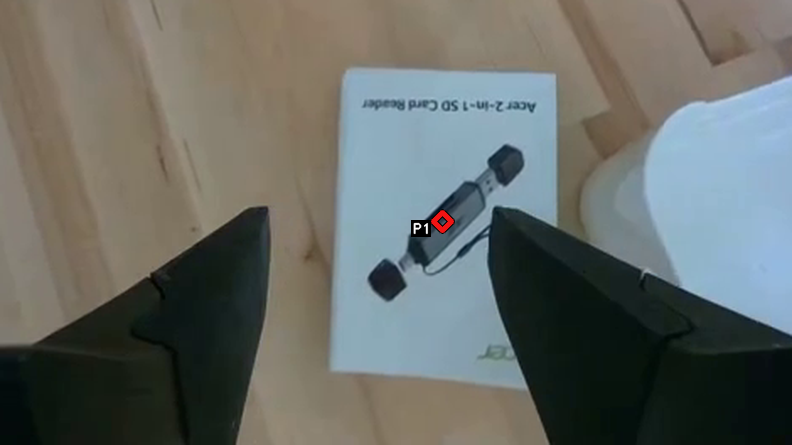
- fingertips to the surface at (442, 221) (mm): 105
